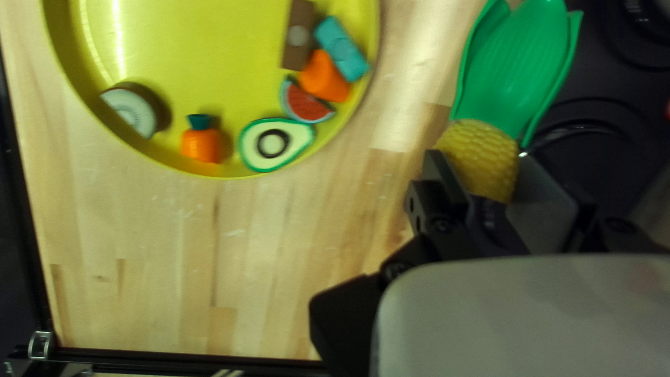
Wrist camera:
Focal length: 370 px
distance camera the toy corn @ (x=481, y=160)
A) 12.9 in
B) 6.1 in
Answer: B
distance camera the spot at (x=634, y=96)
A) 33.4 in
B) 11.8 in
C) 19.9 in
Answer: B
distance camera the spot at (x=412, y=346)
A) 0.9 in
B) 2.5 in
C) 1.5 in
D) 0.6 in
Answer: B
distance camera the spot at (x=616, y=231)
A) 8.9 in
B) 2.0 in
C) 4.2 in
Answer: C
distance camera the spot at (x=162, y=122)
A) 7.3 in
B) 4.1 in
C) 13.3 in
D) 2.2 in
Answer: C
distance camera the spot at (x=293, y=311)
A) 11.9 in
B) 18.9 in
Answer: B
